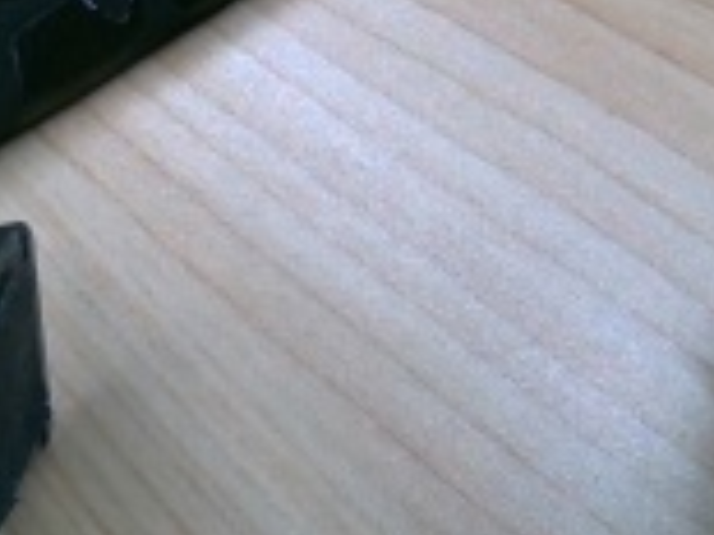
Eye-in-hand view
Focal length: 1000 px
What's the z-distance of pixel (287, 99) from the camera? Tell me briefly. 122 millimeters or so.
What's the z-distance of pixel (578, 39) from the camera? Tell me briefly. 127 millimeters or so.
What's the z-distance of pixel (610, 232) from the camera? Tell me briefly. 115 millimeters or so.
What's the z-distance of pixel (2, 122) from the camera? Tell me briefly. 115 millimeters or so.
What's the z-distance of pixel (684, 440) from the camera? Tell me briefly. 105 millimeters or so.
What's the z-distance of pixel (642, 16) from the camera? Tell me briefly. 128 millimeters or so.
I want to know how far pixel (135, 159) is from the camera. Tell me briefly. Estimated at 117 millimeters.
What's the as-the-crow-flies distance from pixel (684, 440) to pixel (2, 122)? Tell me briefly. Somewhere around 83 millimeters.
